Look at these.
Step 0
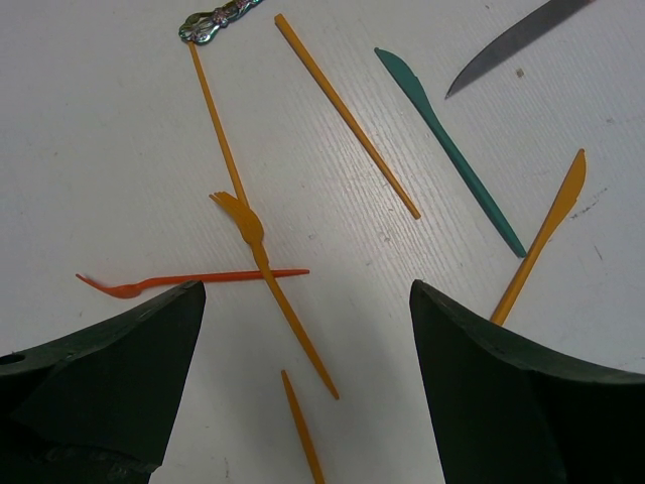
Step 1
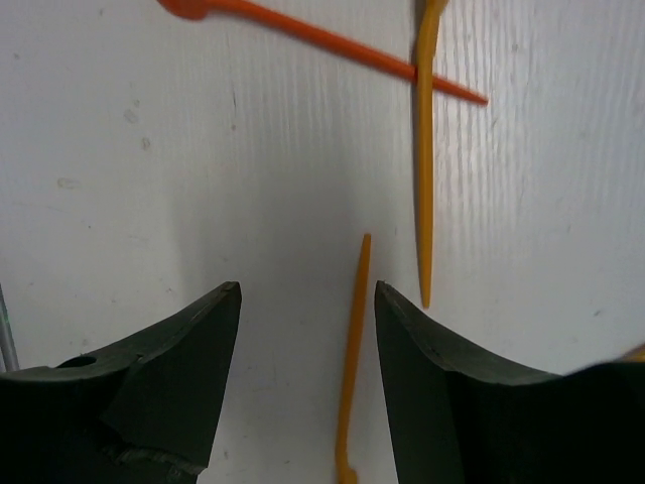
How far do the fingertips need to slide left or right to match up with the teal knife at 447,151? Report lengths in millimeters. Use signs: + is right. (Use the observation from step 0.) 98
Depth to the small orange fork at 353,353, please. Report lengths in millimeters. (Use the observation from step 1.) 206
